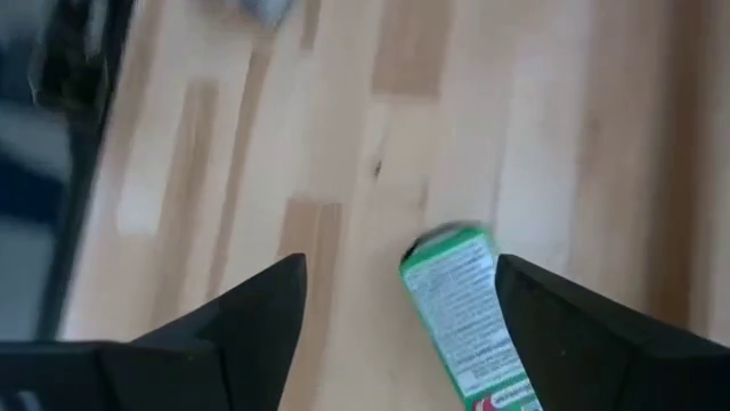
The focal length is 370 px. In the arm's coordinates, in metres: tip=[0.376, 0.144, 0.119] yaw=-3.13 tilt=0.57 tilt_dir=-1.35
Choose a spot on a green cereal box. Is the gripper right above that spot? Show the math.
Green cereal box: at (449, 260)
Going straight down, the gripper lands at: (407, 273)
Gap right in the image ≈ 0.017 m
Gap up in the image ≈ 0.005 m
Image right, in the arm's axes = (cos(yaw), sin(yaw)) = (cos(-3.13), sin(-3.13)) = (-1.000, -0.012)
Image up, in the arm's axes = (-sin(yaw), cos(yaw)) = (0.012, -1.000)
Move = gap right * image right + gap up * image up = 0.017 * (-1.000, -0.012) + 0.005 * (0.012, -1.000) = (-0.017, -0.005) m
Target = tip + move = (0.376, 0.144) + (-0.017, -0.005) = (0.359, 0.139) m
Length of the move = sqrt((-0.017)^2 + (-0.005)^2) = 0.018 m
Lined up (within 0.02 m)? 0.018 < 0.02, so yes
